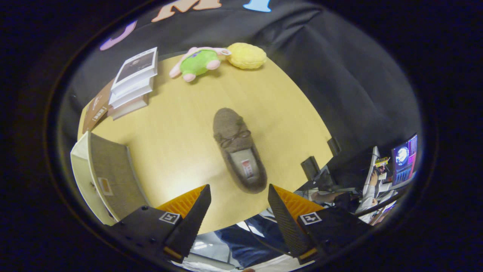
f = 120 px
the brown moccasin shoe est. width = 0.074 metres
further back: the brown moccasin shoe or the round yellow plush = the round yellow plush
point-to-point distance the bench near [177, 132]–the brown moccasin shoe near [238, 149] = 0.186 metres
